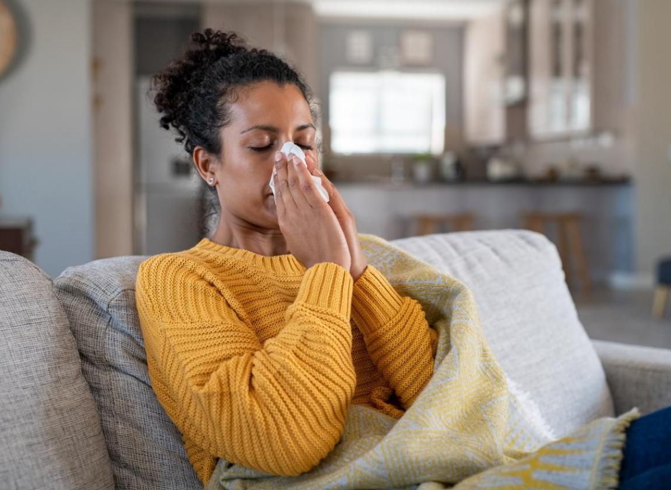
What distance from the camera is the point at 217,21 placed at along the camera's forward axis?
8220 millimetres

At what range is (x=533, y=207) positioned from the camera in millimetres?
6963

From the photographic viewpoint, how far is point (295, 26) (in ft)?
27.3

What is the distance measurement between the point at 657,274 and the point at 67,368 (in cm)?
498

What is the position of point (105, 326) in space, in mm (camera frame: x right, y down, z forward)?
(-348, 124, 1198)

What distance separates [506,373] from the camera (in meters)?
1.56

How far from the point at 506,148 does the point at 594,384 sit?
24.9ft

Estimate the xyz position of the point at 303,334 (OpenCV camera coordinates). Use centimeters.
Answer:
(-4, 12, 105)

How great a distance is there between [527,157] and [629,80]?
1904 millimetres

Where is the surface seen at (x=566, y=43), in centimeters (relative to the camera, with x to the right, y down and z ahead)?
(204, -178, 700)

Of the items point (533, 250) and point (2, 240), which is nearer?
point (533, 250)

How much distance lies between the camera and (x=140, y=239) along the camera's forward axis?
8402mm

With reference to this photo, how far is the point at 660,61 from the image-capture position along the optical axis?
6661mm

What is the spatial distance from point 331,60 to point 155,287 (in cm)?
834

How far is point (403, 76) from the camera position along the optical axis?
31.1ft

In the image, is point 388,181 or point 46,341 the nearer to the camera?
point 46,341

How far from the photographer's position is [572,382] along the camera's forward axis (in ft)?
5.43

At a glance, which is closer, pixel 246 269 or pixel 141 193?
pixel 246 269

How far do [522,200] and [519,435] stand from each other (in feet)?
19.1

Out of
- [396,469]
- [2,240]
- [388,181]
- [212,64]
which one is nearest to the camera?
[396,469]

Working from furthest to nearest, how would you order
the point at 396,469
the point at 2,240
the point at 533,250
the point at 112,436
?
1. the point at 2,240
2. the point at 533,250
3. the point at 112,436
4. the point at 396,469

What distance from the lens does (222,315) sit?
1.11 metres

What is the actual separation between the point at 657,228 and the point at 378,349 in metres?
6.17
